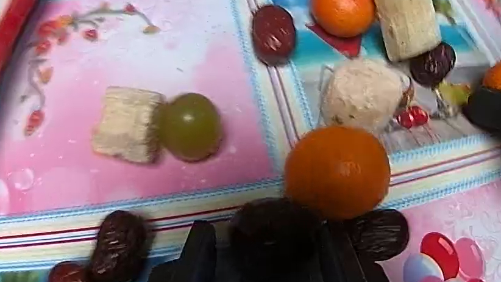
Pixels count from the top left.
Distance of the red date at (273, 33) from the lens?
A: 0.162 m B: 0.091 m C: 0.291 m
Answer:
A: 0.162 m
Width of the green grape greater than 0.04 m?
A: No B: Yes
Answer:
A: No
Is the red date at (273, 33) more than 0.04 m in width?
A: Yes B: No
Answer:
B: No
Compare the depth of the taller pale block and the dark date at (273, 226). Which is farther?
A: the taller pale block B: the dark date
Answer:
A: the taller pale block
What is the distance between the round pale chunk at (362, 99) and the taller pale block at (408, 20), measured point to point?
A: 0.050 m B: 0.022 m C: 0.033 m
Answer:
A: 0.050 m
